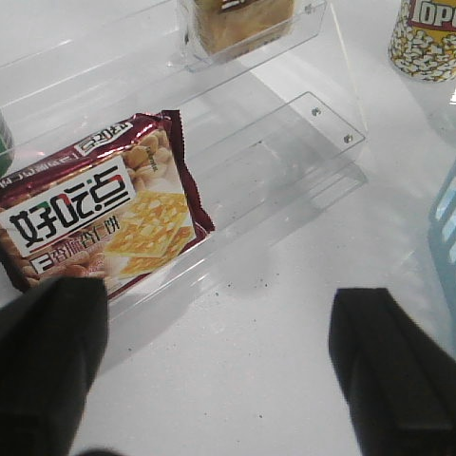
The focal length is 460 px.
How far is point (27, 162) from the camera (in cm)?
29.3
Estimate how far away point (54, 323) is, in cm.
9.4
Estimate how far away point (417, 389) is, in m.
0.077
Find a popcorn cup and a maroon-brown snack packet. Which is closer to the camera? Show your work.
Popcorn cup: pixel (436, 35), depth ~ 47.6 cm
Maroon-brown snack packet: pixel (106, 208), depth ~ 30.3 cm
Compare the depths: 30.3 < 47.6
Closer to the camera: maroon-brown snack packet
